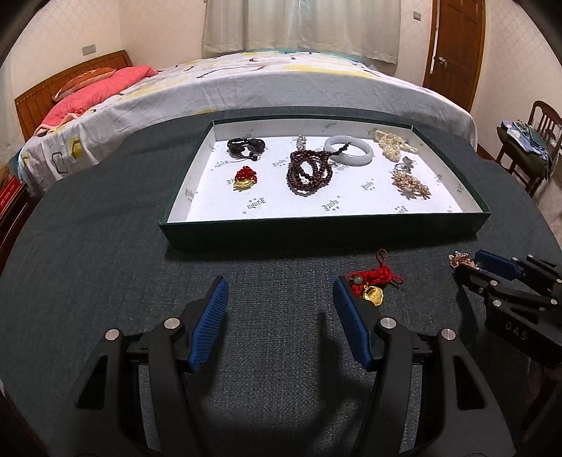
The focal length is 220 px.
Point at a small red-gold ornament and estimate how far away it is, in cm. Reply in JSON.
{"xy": [246, 176], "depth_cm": 22.5}
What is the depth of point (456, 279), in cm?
14.6
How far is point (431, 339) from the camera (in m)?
0.07
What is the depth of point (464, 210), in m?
0.20
